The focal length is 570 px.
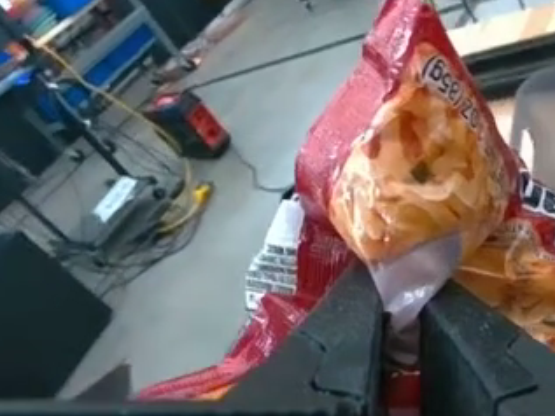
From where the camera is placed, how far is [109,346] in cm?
249.0

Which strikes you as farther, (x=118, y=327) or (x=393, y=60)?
(x=118, y=327)

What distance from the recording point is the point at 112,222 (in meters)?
3.227

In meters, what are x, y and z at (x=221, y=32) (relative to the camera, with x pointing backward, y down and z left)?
(-5.530, -1.710, 0.532)

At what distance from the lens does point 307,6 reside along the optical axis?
460.4 cm

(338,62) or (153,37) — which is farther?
(153,37)

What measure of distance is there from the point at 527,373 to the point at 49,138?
484.9cm

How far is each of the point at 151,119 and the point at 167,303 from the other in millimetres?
1340

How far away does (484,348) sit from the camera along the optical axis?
6.7 centimetres

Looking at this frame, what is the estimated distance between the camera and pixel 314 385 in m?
0.061

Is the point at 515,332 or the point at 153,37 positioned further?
the point at 153,37

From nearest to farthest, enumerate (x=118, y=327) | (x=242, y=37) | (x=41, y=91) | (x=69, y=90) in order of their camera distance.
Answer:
(x=118, y=327) < (x=41, y=91) < (x=69, y=90) < (x=242, y=37)

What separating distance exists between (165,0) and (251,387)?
588.5 centimetres

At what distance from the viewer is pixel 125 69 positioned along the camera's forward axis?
5.030 meters

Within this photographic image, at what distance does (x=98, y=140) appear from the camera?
340.9cm

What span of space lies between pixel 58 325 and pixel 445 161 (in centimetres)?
259.0

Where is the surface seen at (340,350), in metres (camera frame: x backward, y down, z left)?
(-0.069, 0.017, -0.008)

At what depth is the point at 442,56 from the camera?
9.7 cm

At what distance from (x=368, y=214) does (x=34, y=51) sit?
3.220m

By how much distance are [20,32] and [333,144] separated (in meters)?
3.188

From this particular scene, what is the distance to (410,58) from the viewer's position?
0.096 m

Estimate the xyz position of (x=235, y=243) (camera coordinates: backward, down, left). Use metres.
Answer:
(-2.502, 0.154, 0.174)

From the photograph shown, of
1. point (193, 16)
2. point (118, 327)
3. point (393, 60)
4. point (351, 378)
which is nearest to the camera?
point (351, 378)
